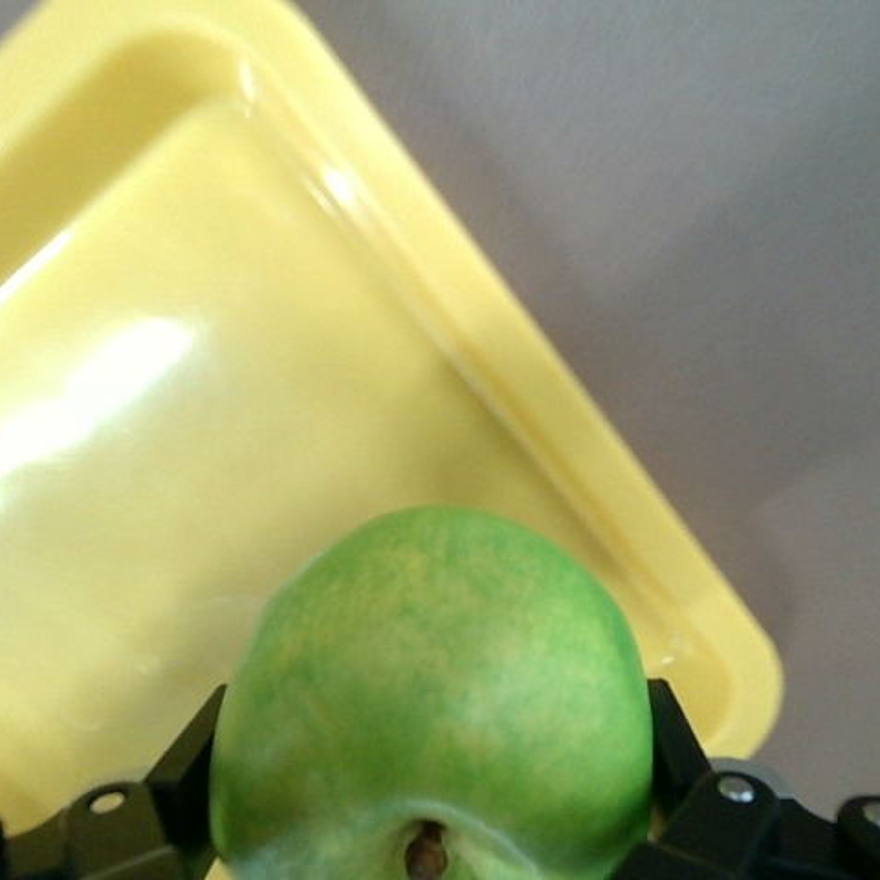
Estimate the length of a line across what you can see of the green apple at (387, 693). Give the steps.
Actual size ≈ 7.2 cm
Opposite edges: (226, 693), (646, 693)
Apparent size = 646 − 226 = 420 px
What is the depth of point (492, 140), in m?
0.18
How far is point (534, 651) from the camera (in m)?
0.11
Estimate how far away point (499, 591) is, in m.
0.12
